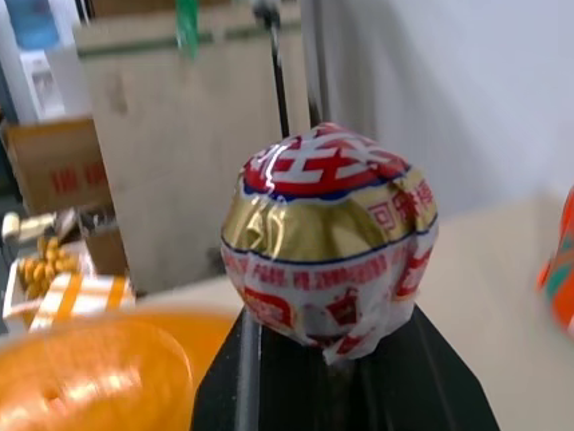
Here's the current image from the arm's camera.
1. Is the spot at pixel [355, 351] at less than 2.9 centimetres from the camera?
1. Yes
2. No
2
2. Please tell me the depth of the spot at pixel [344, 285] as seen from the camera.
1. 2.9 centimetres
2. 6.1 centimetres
2
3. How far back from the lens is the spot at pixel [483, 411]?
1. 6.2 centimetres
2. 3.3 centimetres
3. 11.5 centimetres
1
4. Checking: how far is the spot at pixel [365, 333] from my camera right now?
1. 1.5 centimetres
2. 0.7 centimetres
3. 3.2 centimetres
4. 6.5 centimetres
4
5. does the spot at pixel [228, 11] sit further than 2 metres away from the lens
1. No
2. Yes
1
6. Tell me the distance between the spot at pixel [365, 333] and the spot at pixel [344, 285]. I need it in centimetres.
0.8 centimetres.
